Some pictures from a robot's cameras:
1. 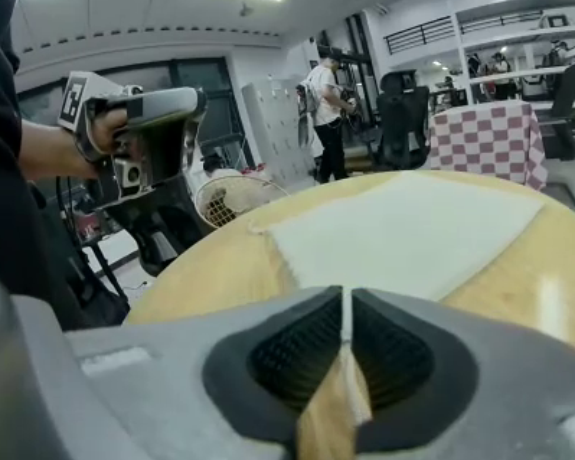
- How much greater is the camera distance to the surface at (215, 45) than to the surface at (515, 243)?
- 269.3 centimetres
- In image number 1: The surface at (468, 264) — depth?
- 15.9 centimetres
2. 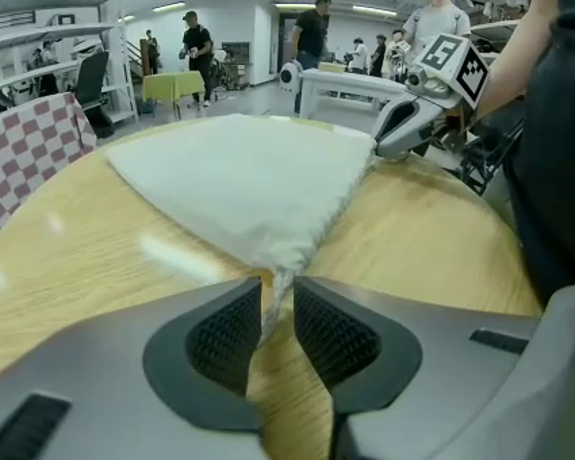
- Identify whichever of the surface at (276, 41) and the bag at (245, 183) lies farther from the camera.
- the surface at (276, 41)
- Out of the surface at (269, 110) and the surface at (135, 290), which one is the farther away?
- the surface at (269, 110)
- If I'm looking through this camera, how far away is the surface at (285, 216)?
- 16.5 centimetres
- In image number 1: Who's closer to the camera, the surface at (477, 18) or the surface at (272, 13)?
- the surface at (477, 18)
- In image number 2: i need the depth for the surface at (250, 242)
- 14.5 centimetres
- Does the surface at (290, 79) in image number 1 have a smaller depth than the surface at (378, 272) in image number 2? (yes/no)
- no
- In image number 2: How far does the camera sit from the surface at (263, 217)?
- 16.2 centimetres
